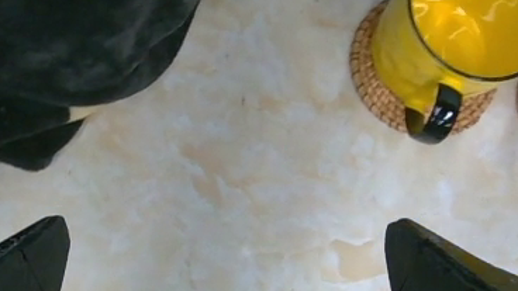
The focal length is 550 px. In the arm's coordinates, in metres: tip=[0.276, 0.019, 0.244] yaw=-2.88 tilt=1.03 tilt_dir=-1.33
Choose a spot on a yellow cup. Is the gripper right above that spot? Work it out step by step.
Yellow cup: pixel (475, 20)
Spot straight below the gripper: (218, 245)
Offset right in the picture ≈ 0.177 m
Offset up in the picture ≈ 0.154 m
Picture right, in the arm's axes = (cos(yaw), sin(yaw)) = (cos(-2.88), sin(-2.88)) = (-0.966, -0.259)
Picture up, in the arm's axes = (-sin(yaw), cos(yaw)) = (0.259, -0.966)
Move = offset right * picture right + offset up * picture up = 0.177 * (-0.966, -0.259) + 0.154 * (0.259, -0.966) = (-0.131, -0.195) m
Goal = tip + move = (0.276, 0.019) + (-0.131, -0.195) = (0.145, -0.176) m
Length of the move = sqrt((-0.131)^2 + (-0.195)^2) = 0.235 m
Lined up (within 0.02 m)? 0.235 >= 0.02, so no
